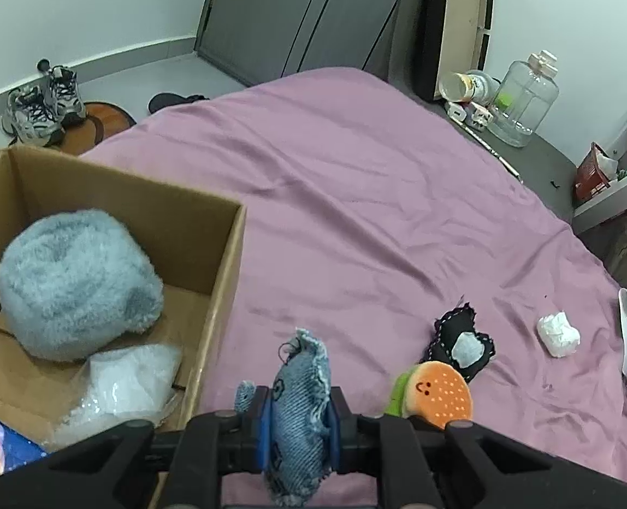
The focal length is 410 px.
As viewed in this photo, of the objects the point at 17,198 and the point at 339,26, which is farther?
the point at 339,26

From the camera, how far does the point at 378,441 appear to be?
9.5 centimetres

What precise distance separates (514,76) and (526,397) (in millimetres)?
696

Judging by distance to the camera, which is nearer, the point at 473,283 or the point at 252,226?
the point at 252,226

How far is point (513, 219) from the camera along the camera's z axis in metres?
0.48

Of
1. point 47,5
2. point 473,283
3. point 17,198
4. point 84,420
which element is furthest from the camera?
point 47,5

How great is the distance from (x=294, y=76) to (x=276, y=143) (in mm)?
192

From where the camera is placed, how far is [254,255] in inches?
12.22

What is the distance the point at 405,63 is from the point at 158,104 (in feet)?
2.45

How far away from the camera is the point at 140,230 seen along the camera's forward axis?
0.22 meters

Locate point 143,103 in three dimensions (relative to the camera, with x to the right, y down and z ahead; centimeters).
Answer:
(-52.3, -48.6, 113.7)

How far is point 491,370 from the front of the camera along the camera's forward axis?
309 mm

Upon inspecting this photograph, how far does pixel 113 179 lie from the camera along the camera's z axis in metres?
0.20

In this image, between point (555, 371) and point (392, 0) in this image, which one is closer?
point (555, 371)

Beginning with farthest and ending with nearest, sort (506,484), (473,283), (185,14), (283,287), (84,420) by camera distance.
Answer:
1. (185,14)
2. (473,283)
3. (283,287)
4. (84,420)
5. (506,484)

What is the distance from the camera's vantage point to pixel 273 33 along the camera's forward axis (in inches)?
48.77

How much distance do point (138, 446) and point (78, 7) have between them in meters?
1.35

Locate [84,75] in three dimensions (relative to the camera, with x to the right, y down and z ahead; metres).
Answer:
(-0.744, -0.617, 1.103)

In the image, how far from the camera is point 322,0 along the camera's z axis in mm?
1084

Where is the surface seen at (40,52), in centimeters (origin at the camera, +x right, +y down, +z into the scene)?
(-81.2, -64.5, 91.9)

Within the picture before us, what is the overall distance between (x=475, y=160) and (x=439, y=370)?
0.39 m

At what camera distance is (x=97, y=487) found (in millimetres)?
57

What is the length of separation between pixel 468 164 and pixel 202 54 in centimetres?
131.2
